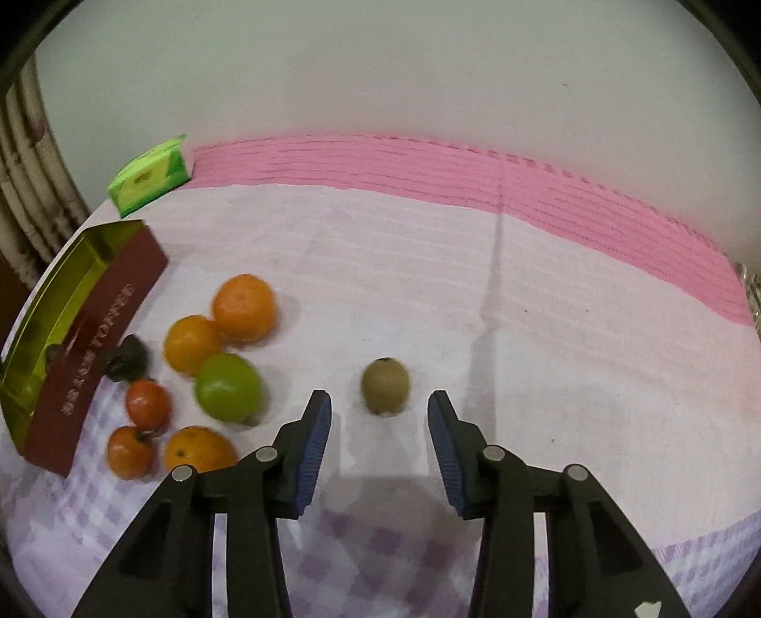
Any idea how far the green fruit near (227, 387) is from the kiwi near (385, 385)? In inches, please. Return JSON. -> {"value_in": 2.9}
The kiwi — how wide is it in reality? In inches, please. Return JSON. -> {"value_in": 0.9}
